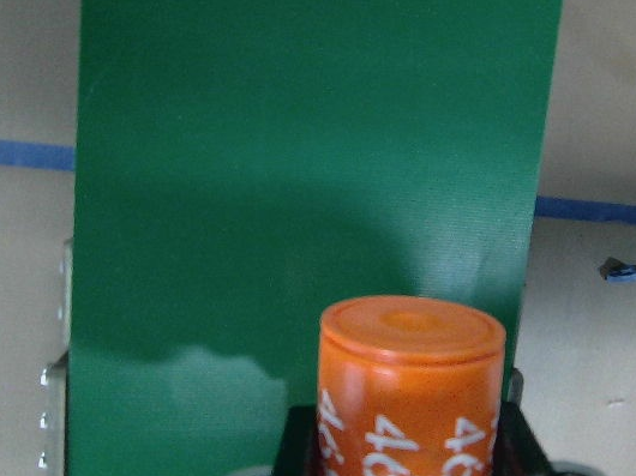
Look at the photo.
Under 2.6 inches from my fingertips to the orange cylinder?
Answer: Yes
